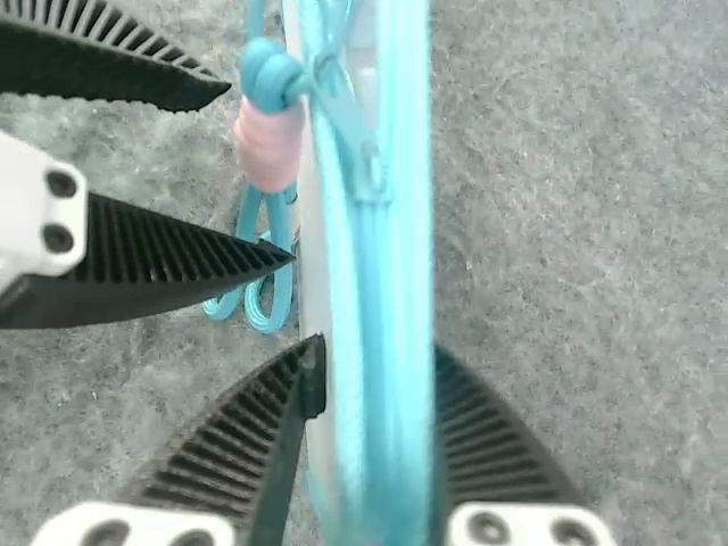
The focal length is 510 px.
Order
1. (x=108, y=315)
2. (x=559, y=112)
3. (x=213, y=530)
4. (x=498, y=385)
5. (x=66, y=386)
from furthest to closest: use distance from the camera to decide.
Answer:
(x=559, y=112) → (x=498, y=385) → (x=66, y=386) → (x=108, y=315) → (x=213, y=530)

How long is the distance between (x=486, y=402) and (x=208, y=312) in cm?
13.4

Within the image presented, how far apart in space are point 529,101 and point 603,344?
0.125 m

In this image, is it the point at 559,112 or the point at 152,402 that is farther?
the point at 559,112

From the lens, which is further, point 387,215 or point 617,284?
point 617,284

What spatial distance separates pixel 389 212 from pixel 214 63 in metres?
0.172

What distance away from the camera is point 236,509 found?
76mm

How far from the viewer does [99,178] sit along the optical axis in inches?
8.19

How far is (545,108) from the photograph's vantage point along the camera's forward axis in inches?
10.29

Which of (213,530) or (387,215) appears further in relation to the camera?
(387,215)

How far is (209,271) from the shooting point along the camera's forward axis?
0.114 metres

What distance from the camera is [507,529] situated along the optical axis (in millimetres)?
74

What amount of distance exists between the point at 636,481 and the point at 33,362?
0.816 feet

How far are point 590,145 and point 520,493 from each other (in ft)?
0.733

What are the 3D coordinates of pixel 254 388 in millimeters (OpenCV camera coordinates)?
(-24, 23, 104)

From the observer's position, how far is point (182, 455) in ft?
0.278

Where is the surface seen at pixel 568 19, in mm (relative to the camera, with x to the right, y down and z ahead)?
(104, -137, 278)

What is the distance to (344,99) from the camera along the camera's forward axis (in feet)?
0.333

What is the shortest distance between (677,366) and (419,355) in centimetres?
19.7

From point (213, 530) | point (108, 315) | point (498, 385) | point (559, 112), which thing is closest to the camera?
point (213, 530)

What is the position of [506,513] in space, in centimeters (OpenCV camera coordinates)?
(1.9, 3.5, 7.5)

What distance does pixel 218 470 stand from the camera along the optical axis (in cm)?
8.3

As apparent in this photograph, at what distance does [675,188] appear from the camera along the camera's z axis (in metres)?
0.266
